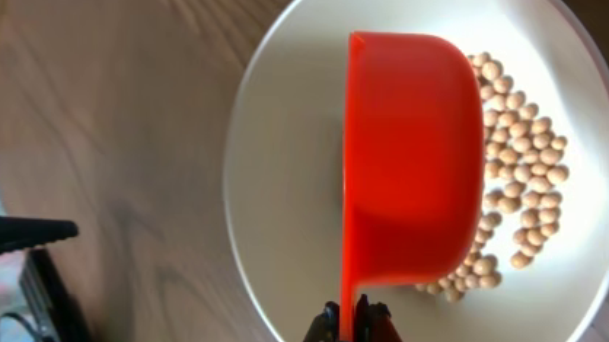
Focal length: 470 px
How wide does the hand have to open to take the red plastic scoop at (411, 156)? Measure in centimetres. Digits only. 2.9
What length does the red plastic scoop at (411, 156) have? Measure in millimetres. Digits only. 54
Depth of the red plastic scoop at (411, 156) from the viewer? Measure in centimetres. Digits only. 9.2
